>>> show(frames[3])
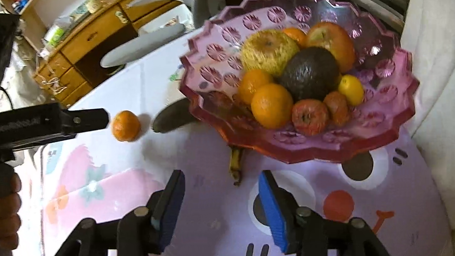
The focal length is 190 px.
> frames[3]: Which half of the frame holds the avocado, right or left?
right
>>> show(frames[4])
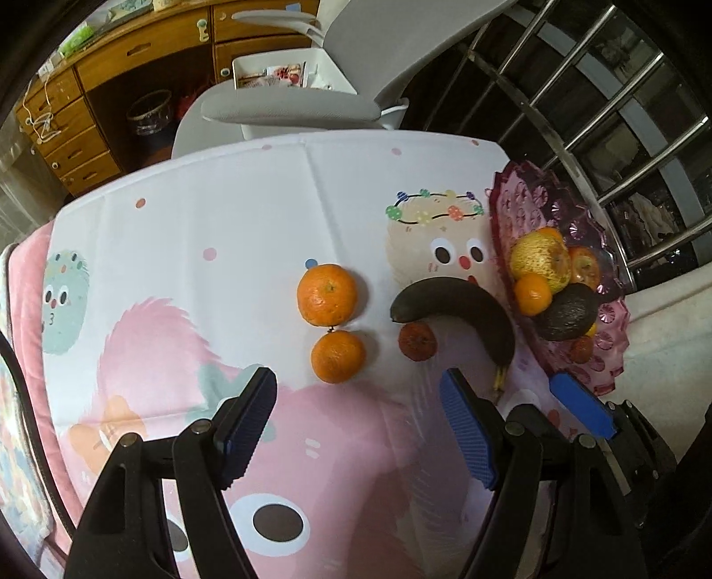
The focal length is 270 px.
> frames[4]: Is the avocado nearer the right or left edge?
right
